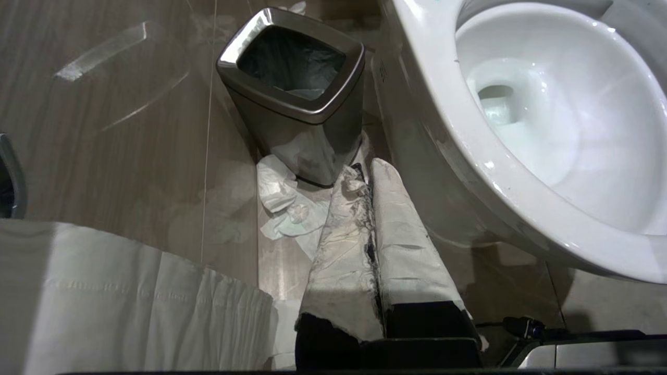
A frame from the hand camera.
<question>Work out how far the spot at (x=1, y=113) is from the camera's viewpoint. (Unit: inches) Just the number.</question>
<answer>8.4</answer>
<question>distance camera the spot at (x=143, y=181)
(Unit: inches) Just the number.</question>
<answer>14.0</answer>
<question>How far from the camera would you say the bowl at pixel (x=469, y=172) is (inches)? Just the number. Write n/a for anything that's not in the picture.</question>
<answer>14.3</answer>
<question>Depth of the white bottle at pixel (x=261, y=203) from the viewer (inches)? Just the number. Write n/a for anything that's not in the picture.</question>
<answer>n/a</answer>
